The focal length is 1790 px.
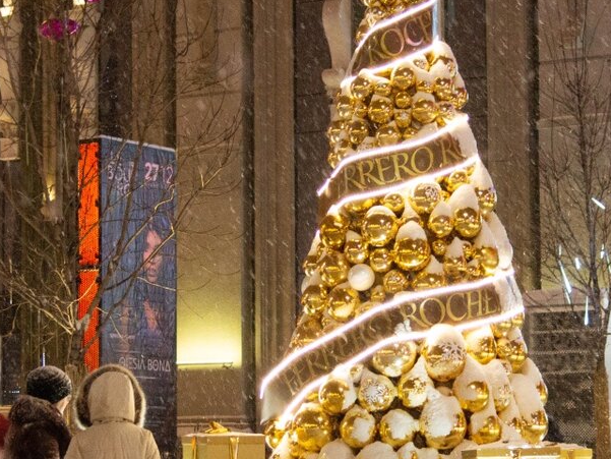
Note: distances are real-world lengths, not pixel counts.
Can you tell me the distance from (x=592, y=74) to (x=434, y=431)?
13.2 metres

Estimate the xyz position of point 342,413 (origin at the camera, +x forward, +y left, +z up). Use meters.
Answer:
(9.39, -0.19, -0.97)

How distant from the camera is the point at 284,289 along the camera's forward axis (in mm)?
23424

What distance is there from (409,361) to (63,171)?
853 cm

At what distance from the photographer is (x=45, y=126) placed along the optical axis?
23.1 m

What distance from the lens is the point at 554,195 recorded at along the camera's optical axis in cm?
2108

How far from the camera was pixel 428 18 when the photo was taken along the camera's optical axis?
33.1ft

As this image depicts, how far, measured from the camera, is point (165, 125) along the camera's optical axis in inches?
948

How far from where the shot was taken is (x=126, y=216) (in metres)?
17.9

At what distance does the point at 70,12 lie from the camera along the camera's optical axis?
746 inches

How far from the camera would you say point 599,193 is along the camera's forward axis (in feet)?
69.9

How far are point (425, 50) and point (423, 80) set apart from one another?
23cm

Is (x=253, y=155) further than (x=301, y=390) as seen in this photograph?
Yes

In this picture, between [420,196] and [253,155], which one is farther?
[253,155]

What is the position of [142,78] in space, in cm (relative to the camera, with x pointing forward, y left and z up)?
(2249, 205, 189)

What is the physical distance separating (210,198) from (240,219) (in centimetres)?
48

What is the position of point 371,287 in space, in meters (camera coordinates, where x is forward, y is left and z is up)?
(9.58, -0.35, -0.31)

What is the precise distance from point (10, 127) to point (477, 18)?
641cm

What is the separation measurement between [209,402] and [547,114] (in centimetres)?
585

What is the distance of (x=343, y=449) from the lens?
9.20 meters

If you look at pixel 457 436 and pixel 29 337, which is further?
pixel 29 337
